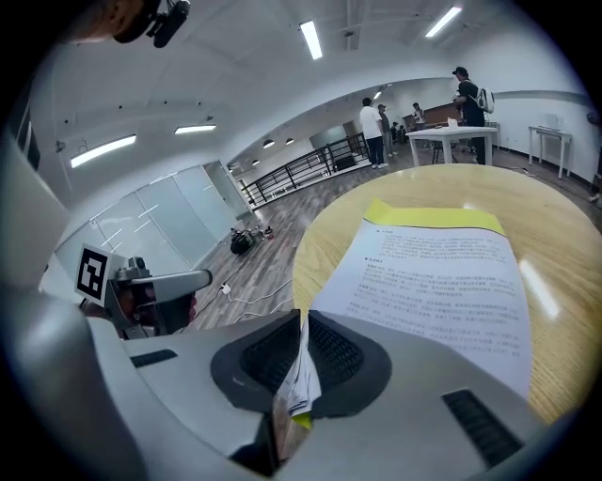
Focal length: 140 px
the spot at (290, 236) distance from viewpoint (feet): 7
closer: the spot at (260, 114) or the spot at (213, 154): spot at (260, 114)
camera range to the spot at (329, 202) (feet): 8
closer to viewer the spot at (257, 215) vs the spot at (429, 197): spot at (429, 197)
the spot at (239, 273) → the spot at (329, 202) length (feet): 6
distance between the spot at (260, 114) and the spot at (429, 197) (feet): 17
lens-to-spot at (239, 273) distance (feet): 6
